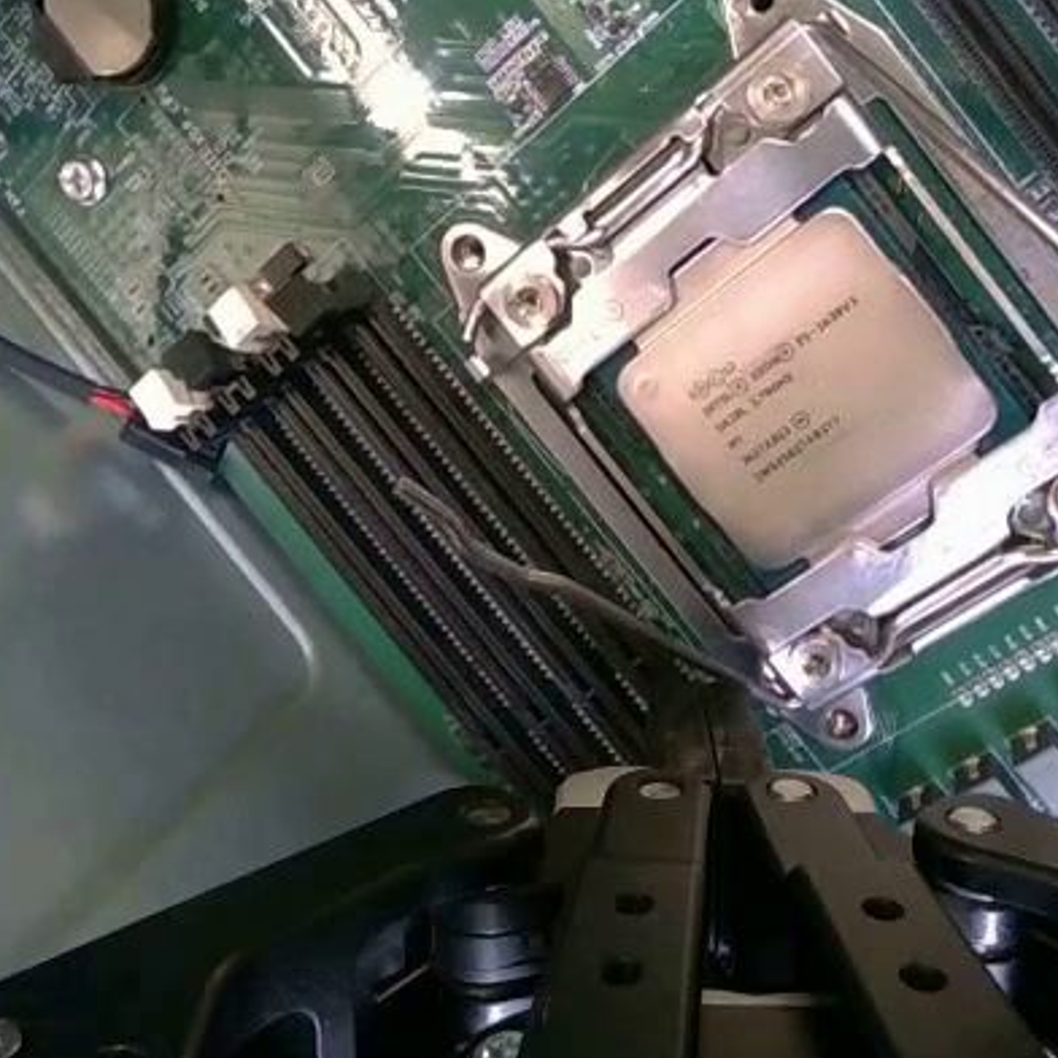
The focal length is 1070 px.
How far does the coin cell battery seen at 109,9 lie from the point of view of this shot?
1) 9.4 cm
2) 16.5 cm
2) 16.5 cm
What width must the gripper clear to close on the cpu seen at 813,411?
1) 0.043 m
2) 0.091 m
1) 0.043 m
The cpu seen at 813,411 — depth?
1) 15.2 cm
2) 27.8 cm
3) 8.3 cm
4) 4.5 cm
1) 15.2 cm
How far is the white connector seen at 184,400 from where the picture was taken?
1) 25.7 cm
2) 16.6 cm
2) 16.6 cm
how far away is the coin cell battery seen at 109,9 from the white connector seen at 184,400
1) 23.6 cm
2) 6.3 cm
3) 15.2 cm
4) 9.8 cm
2) 6.3 cm
